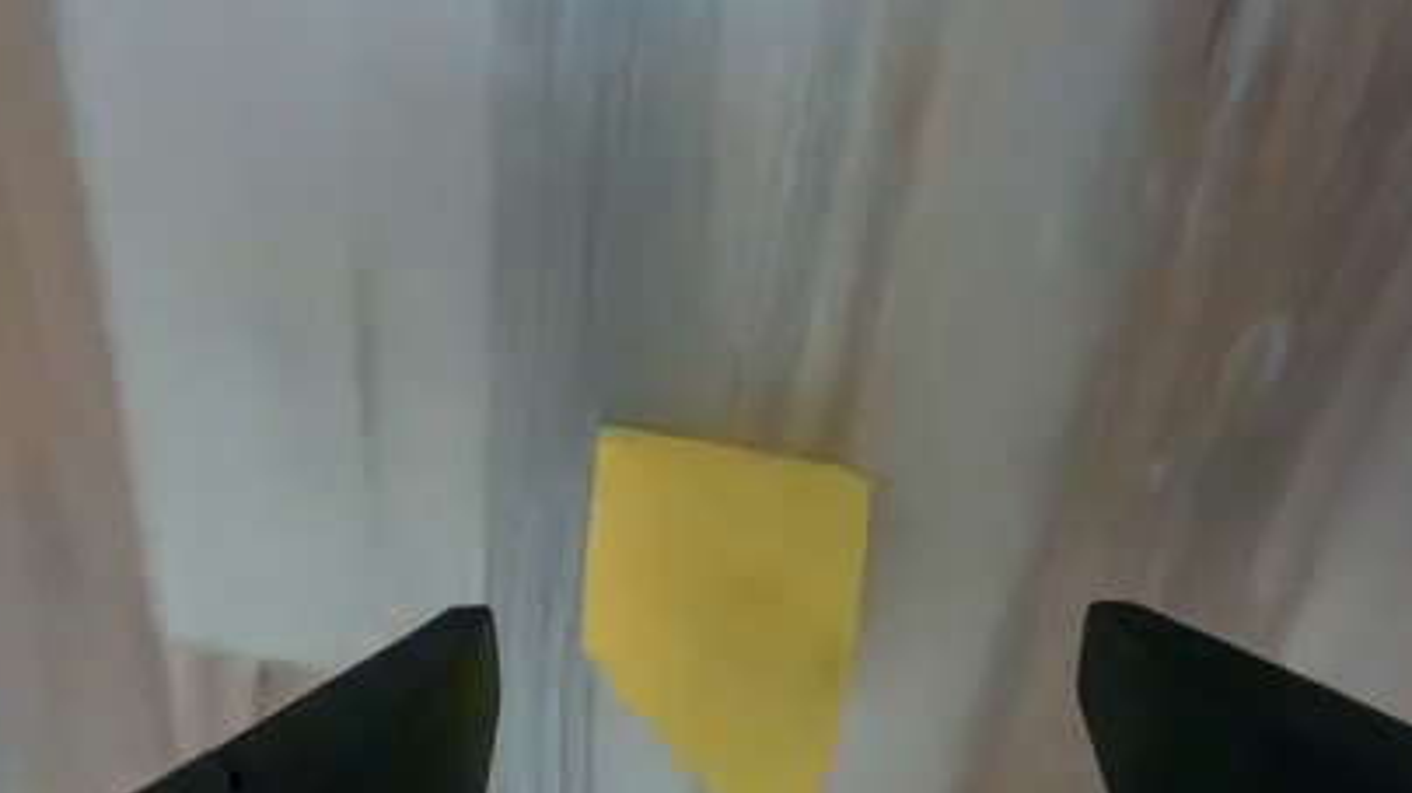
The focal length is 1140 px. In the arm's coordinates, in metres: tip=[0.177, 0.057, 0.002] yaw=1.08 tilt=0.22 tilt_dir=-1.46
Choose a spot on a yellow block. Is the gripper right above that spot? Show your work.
Yellow block: pixel (735, 634)
Where the gripper would land: (796, 604)
Gap right in the image: about -0.007 m
Gap up in the image: about -0.005 m
Image right, in the arm's axes = (cos(yaw), sin(yaw)) = (cos(1.08), sin(1.08)) = (0.471, 0.882)
Image up, in the arm's axes = (-sin(yaw), cos(yaw)) = (-0.882, 0.471)
Move = gap right * image right + gap up * image up = -0.007 * (0.471, 0.882) + (-0.005) * (-0.882, 0.471) = (0.001, -0.009) m
Target = tip + move = (0.177, 0.057) + (0.001, -0.009) = (0.178, 0.048) m
Distance to move = sqrt(0.001^2 + (-0.009)^2) = 0.009 m
Lined up (within 0.02 m)? 0.009 < 0.02, so yes
